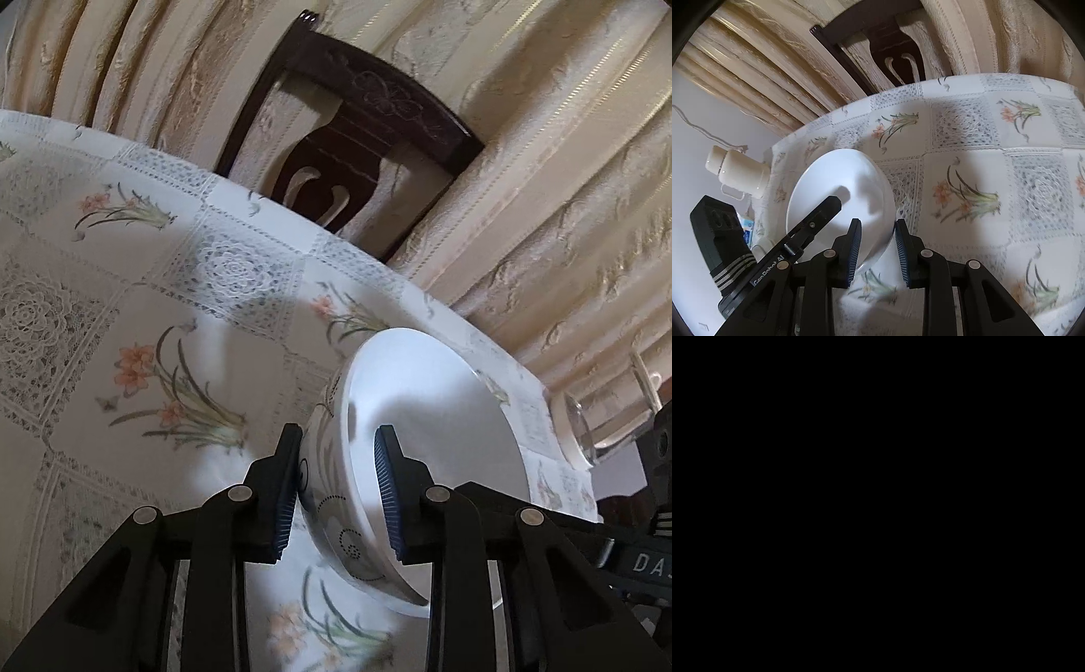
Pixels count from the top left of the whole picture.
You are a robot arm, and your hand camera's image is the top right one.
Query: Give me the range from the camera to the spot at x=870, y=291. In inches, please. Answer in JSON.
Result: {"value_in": 6.3}
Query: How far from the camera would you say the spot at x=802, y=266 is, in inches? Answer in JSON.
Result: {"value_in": 2.8}
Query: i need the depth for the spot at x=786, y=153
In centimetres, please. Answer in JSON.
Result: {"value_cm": 41.4}
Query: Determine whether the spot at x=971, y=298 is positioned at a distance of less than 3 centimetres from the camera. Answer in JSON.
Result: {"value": false}
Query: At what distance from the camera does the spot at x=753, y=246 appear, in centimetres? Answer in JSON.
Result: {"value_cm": 36.1}
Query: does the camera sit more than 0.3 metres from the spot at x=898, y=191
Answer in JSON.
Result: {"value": false}
